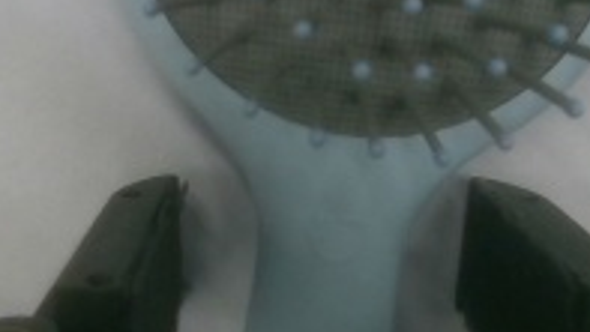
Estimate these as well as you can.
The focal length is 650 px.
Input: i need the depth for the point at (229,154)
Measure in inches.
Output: 3.6in
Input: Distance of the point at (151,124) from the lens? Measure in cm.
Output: 10.6cm
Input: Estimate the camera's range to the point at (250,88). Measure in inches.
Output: 3.3in
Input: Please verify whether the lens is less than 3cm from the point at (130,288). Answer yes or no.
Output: No
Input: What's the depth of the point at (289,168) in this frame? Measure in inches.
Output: 3.4in
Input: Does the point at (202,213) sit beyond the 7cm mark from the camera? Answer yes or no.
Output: Yes
